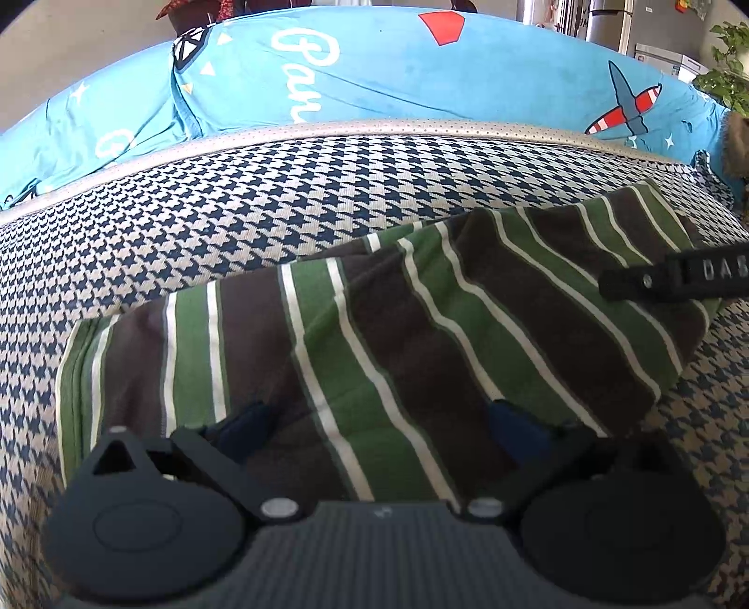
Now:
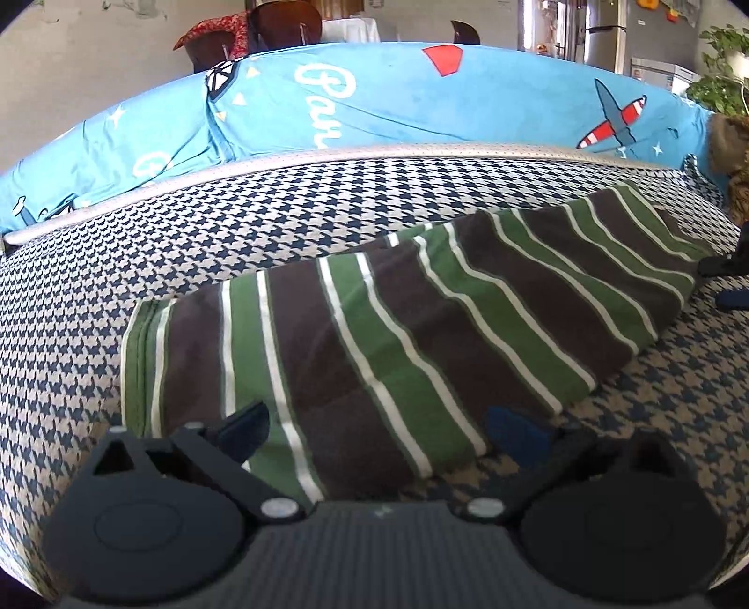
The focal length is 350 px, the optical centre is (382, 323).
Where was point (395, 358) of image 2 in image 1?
[370, 416]
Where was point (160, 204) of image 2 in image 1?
[119, 190]
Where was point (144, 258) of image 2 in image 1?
[94, 257]
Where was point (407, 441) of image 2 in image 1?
hidden
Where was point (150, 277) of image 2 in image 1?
[98, 281]
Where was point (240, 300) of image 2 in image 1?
[186, 321]
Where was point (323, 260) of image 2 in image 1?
[286, 269]
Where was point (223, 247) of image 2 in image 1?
[176, 245]
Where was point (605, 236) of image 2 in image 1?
[624, 245]
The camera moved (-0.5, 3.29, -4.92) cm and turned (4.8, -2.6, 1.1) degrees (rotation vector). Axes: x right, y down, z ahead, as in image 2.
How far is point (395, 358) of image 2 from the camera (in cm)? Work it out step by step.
Match in image 1: (370, 416)
Lens distortion: small
With the camera's turn undone = (370, 416) rotated by (-4.8, 2.6, -1.1) degrees = (388, 448)
Shift in y = 448 - 358 = 90 px
Pixels from centre = 448 - 323 = 125 px
Depth = (focal length * move down - pixels from centre * move ahead) / shift = (350 * 3.29 - 125 * (-4.92)) / 90 = (1151.5 - (-615)) / 90 = 1766.5 / 90 = 19.6 cm
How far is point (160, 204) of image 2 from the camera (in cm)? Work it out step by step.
Match in image 1: (119, 190)
Lens distortion: too large to triangulate
Depth by eye ~ 39.1 cm
